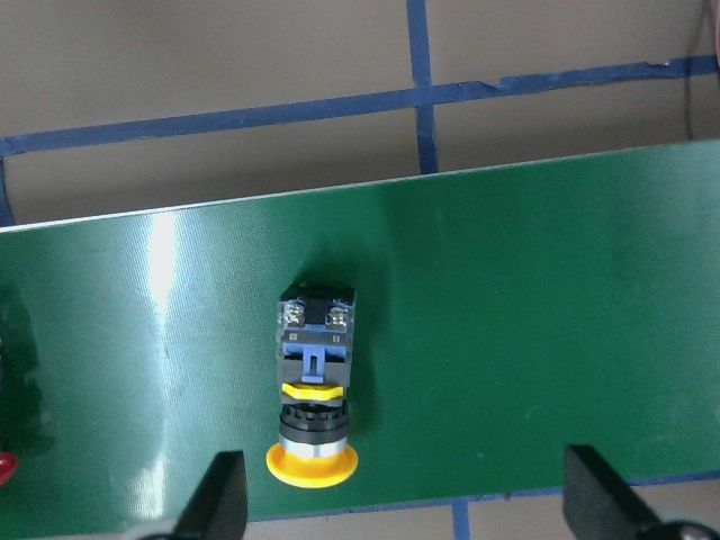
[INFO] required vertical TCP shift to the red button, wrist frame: Down 3.9 centimeters.
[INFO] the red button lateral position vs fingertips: Left 17.4 centimeters.
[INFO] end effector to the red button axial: 7.3 centimeters.
